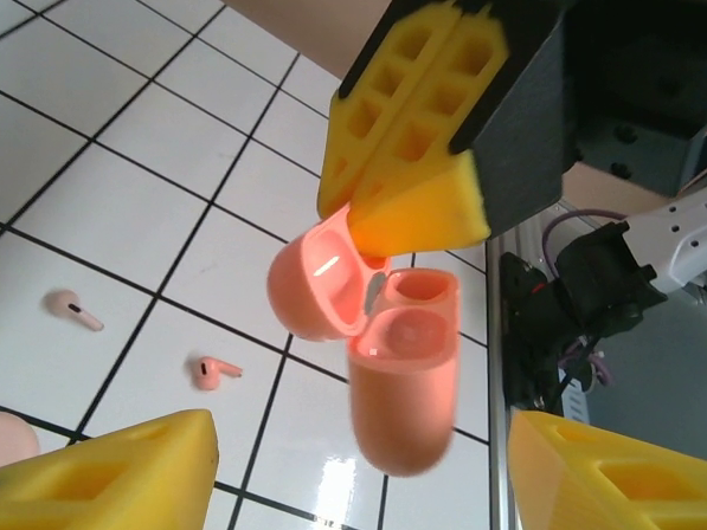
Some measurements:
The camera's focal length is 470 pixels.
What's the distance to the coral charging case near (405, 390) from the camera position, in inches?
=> Looks like 3.2 inches.
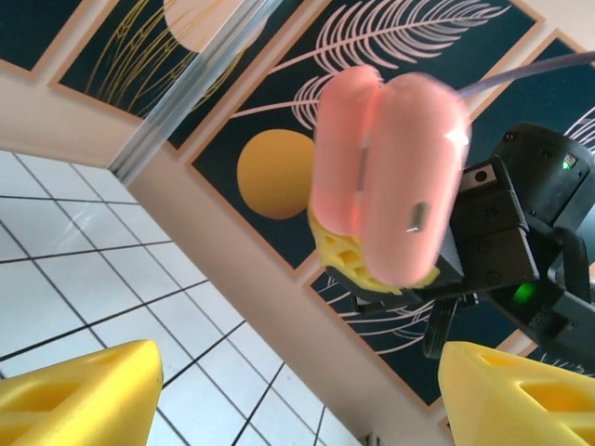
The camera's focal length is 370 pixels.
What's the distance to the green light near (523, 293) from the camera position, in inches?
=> Looks like 9.8 inches.
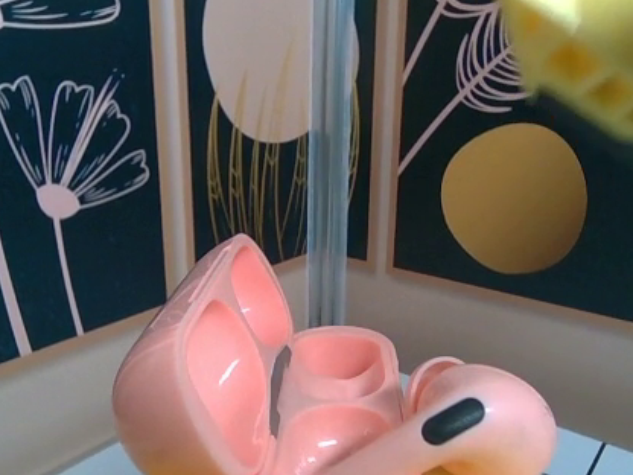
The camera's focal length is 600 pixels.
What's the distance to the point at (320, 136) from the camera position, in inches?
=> Looks like 32.5 inches.
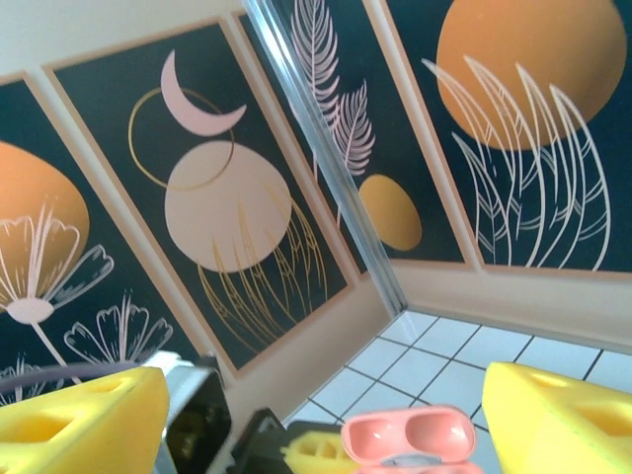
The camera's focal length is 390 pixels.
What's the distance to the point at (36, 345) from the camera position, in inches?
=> Looks like 23.7 inches.
